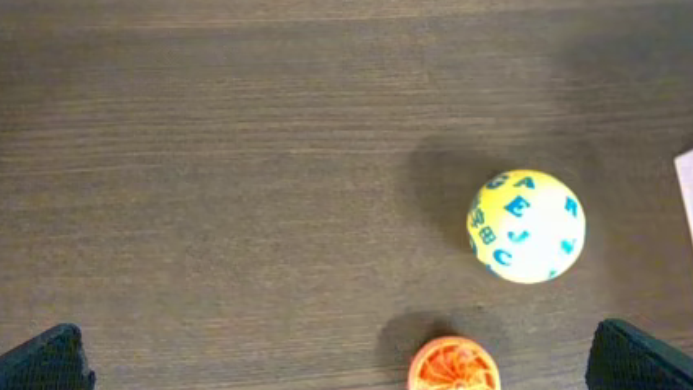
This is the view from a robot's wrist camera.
If this image loads line by line from the top down, which of the yellow ball or the orange lattice toy appears on screen first?
Answer: The yellow ball.
If the yellow ball were pushed directly toward the centre of the photo, which way would it move in the image, right or left?
Answer: Left.
From the camera's perspective, should a hand pushing the yellow ball sideways toward the gripper start on its right or left side?
Answer: Right.
